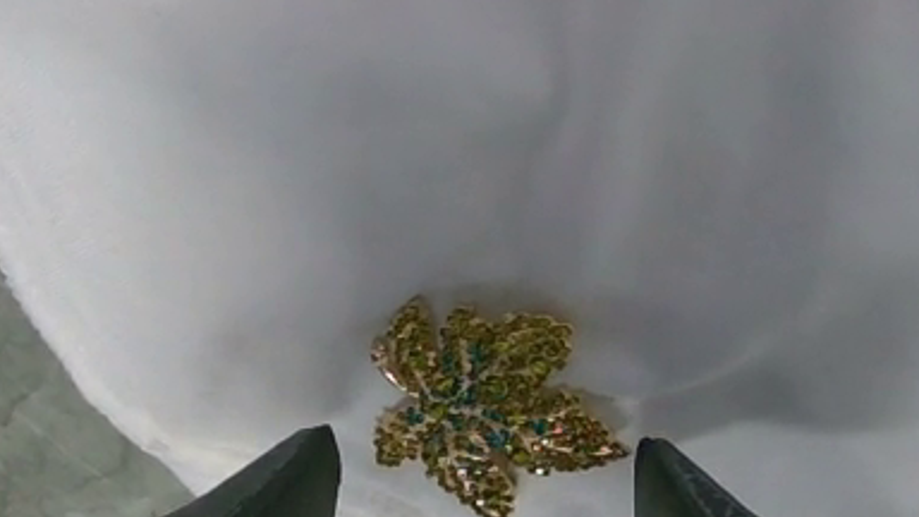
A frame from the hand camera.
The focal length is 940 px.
**Along the gripper's forward direction, how far do the fingertips have left to the garment @ (x=745, y=68)?**
0.9 inches

**Quick one: lateral offset from the jaws to the garment @ (x=745, y=68)?**
Right by 1.3 inches

**What's the approach-axis offset to the tiny gold-coloured metal brooch @ (x=484, y=420) from the fingertips?**
0.3 inches

